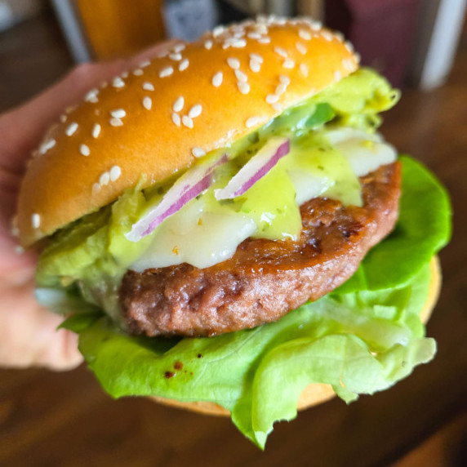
range to the melted white cheese at (233,229) (centimetres):
18.1
depth reading for the bottom bun at (313,389) (centimetres):
19.7
distance from camera to the golden toasted bun at (162,124) (centimetres):
17.7
camera depth of the butter lettuce at (297,340) (centimetres):
18.6
3D distance between the bottom bun at (313,389) and the beef patty at (264,270) (centimetres):
4.2
camera depth of the burger at (240,226) (centimetres):
18.1
camera distance the surface at (43,397) minus the beef patty at (264,270) (centimetres):
5.0
